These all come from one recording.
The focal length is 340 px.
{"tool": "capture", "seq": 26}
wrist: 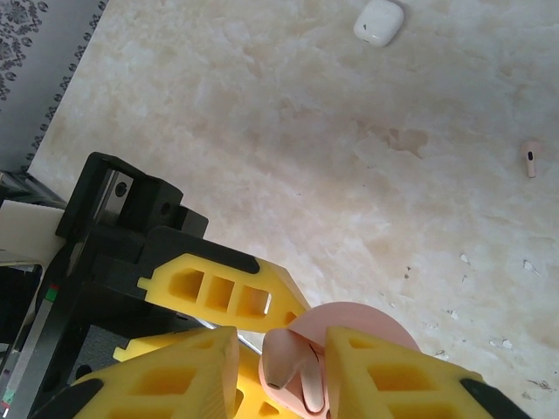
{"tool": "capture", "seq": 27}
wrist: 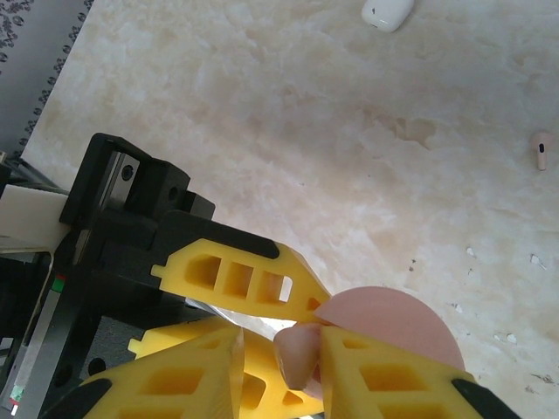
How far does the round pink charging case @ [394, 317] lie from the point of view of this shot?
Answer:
10.2 cm
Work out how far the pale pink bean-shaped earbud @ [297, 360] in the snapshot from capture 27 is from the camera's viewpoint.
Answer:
9.3 cm
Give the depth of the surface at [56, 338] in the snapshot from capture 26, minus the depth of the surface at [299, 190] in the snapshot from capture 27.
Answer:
-25.8 cm
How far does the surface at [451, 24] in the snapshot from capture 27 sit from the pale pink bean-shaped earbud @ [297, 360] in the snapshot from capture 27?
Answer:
37.8 cm
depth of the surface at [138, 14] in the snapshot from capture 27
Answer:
48.6 cm
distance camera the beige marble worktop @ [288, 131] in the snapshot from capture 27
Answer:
39.2 cm
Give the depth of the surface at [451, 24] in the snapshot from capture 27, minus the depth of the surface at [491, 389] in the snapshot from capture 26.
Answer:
28.1 cm
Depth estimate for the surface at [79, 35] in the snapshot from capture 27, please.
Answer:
52.3 cm
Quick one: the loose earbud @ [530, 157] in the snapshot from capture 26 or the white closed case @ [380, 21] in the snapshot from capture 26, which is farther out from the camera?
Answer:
The white closed case
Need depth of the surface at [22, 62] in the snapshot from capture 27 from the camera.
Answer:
54.0 cm
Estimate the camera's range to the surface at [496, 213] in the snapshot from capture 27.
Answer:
31.5 cm
